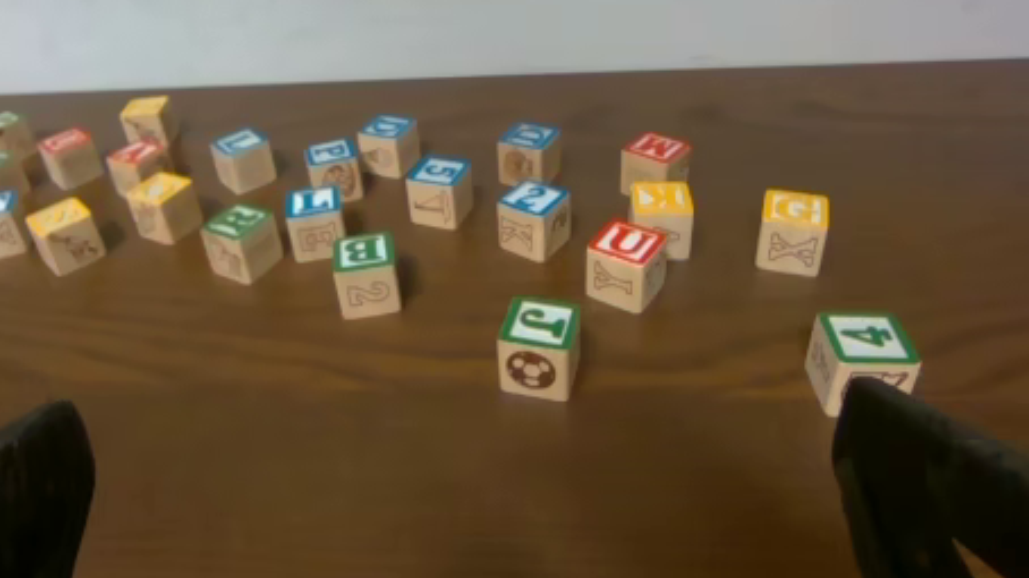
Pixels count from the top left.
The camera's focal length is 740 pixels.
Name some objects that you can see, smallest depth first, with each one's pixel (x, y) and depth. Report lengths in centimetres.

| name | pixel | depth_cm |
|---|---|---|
| yellow letter block | [794, 230] | 36.2 |
| yellow letter block | [667, 207] | 38.0 |
| yellow letter block | [66, 236] | 41.9 |
| yellow letter block | [166, 209] | 43.4 |
| yellow letter block | [143, 119] | 54.2 |

